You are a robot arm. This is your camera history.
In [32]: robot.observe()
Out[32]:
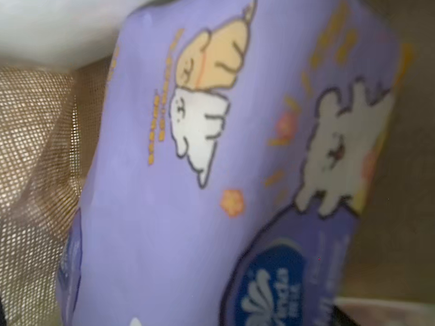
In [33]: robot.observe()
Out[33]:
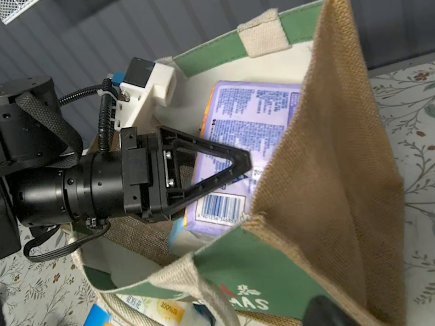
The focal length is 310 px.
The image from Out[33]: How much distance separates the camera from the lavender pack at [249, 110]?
Approx. 27.4 cm.
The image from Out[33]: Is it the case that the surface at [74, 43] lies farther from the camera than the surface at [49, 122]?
Yes.
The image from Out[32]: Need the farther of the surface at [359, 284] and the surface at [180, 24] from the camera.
The surface at [359, 284].
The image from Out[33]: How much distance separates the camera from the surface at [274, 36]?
Approx. 27.5 cm.
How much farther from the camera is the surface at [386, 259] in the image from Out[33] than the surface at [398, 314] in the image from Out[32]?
18.3 cm.
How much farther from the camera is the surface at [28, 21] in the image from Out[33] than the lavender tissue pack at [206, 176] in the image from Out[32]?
48.8 cm.
